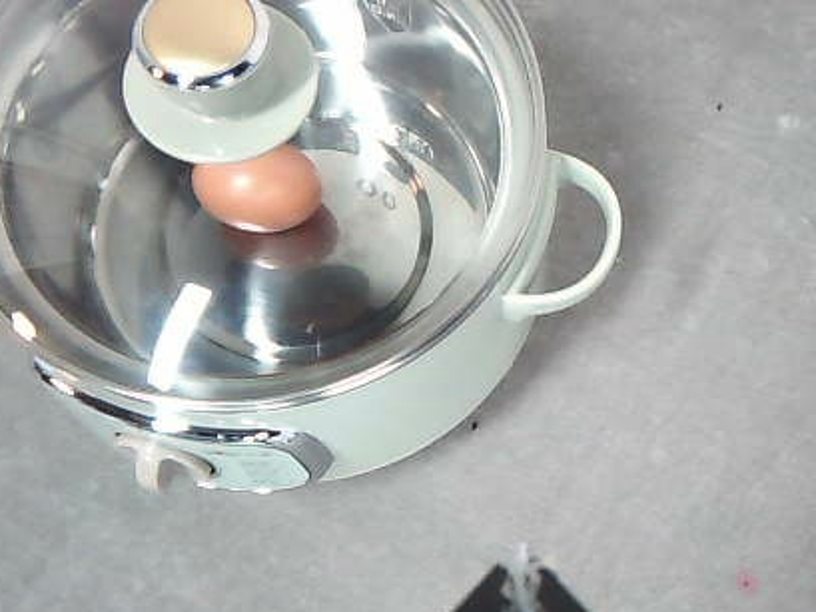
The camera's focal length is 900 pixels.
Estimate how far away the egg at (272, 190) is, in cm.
39.8
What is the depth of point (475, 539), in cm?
45.0
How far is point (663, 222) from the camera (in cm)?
50.0
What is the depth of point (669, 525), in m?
0.46
